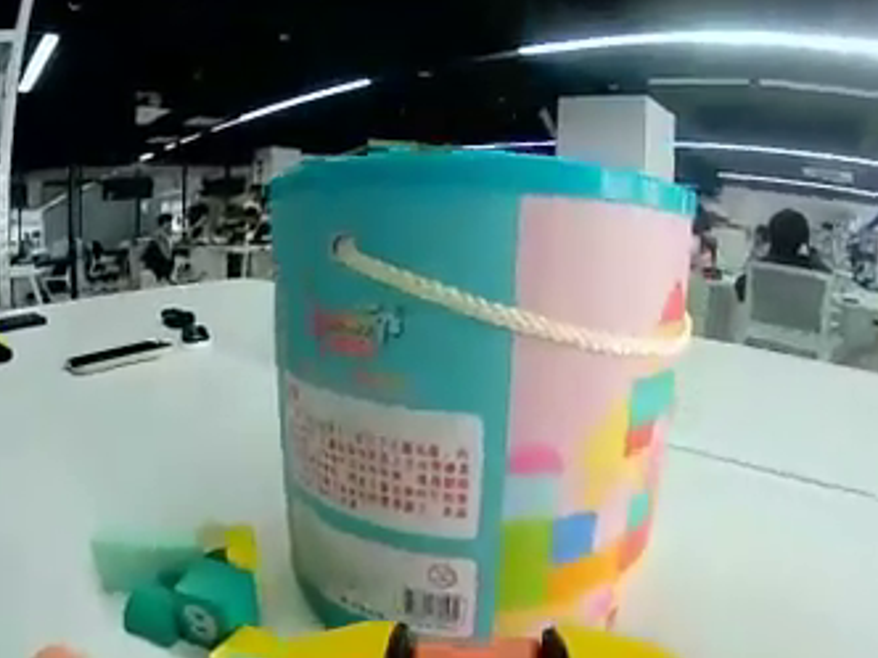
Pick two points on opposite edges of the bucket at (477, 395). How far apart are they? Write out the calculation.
Actual size ≈ 16.4 cm
Opposite edges: (279, 396), (673, 396)
Size in the image = 673 - 279 = 394 px
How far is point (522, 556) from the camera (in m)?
0.202
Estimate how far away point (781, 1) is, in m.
2.450
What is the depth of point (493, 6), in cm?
331.8
